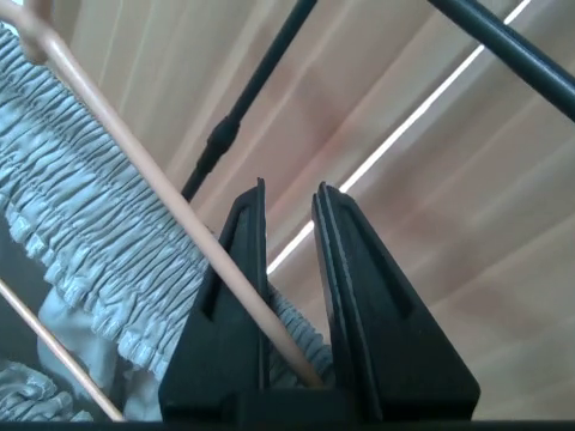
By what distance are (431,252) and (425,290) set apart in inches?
3.07

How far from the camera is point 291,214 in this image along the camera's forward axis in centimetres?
82.9

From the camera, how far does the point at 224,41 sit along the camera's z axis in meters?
0.794

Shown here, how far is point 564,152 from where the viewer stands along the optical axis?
1.764 feet

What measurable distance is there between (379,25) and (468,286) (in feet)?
1.472

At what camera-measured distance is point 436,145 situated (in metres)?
0.623

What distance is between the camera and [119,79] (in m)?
1.028

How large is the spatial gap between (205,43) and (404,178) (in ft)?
1.671

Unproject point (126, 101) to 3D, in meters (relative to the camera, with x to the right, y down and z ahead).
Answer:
(-0.441, -0.313, 1.034)

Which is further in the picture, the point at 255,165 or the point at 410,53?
the point at 255,165

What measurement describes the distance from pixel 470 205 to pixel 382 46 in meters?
0.286

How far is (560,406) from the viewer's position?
647 mm

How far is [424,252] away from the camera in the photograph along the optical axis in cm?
68.7

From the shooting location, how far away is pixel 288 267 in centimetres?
87.3

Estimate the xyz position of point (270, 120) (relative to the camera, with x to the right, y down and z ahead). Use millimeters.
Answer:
(-36, -192, 786)

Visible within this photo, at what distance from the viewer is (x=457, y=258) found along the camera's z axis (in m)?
0.661

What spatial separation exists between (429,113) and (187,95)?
55.3 cm

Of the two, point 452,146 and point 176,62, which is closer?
point 452,146

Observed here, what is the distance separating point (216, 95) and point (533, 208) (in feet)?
2.084

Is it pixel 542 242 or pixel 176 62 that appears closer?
pixel 542 242

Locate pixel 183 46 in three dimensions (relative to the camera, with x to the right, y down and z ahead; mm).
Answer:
(-235, -383, 862)
